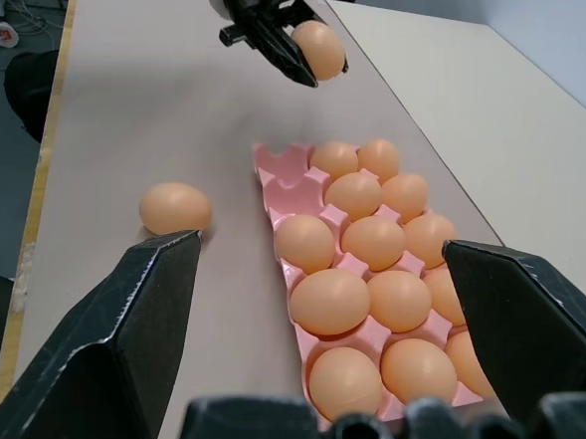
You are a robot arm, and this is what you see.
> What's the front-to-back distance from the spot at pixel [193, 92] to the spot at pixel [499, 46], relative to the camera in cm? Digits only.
36.8
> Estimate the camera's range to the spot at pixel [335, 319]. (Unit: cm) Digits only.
21.8
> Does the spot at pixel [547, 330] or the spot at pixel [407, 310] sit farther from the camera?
spot at pixel [407, 310]
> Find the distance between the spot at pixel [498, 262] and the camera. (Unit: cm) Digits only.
7.8
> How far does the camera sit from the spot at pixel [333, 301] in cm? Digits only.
22.0
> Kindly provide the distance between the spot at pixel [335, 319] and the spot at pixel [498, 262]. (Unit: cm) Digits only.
14.8
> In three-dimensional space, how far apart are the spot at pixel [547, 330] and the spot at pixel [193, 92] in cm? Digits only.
39.9
